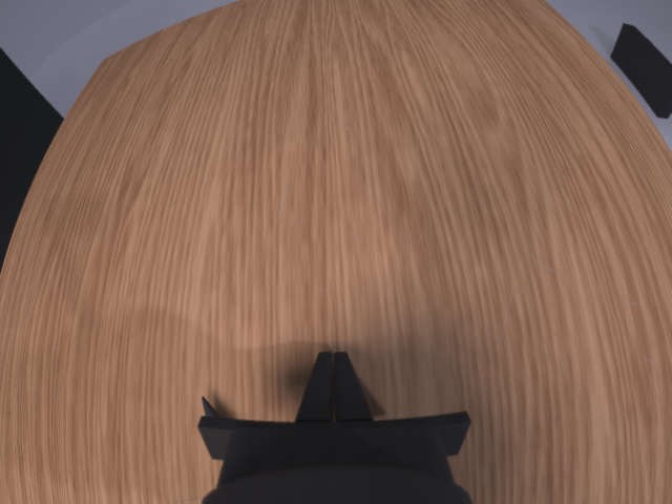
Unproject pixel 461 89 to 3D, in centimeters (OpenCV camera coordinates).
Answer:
(8.7, -11.3, 19.9)

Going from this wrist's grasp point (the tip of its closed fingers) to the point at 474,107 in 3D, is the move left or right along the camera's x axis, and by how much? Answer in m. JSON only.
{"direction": "right", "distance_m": 0.093}

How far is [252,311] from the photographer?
15.9cm

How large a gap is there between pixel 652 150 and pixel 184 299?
13.12 inches

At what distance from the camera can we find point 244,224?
182 mm

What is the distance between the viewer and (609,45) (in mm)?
1105

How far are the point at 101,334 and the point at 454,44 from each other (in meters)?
0.339

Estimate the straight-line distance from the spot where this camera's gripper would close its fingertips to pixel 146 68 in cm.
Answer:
38.8

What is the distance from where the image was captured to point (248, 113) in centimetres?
22.3

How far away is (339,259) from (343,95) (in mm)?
125

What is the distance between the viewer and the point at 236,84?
0.802 feet

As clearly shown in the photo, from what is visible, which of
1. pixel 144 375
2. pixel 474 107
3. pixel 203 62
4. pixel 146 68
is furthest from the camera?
pixel 146 68

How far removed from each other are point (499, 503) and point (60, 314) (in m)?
0.295

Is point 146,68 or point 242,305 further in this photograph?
point 146,68

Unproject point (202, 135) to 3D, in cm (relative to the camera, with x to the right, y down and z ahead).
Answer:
(-10.0, -8.7, 22.3)

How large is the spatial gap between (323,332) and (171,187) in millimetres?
148

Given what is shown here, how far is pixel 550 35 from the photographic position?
22.0cm

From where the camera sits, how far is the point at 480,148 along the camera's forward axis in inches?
6.95

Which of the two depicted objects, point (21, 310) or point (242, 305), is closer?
point (242, 305)

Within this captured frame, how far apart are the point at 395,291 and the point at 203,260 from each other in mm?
107

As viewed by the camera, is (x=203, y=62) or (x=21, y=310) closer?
(x=21, y=310)

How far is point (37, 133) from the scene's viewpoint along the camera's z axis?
0.408 m

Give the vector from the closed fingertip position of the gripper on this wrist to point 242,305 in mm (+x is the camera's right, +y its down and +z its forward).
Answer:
(-47, -20, 23)

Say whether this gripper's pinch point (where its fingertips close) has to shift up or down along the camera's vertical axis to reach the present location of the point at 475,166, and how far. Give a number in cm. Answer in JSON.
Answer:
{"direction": "up", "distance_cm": 9.6}

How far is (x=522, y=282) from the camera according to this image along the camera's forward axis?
0.141 metres

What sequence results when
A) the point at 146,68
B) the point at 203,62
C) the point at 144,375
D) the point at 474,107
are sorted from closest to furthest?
the point at 144,375
the point at 474,107
the point at 203,62
the point at 146,68

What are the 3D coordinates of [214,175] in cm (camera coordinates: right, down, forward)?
(-7.9, -5.0, 20.3)
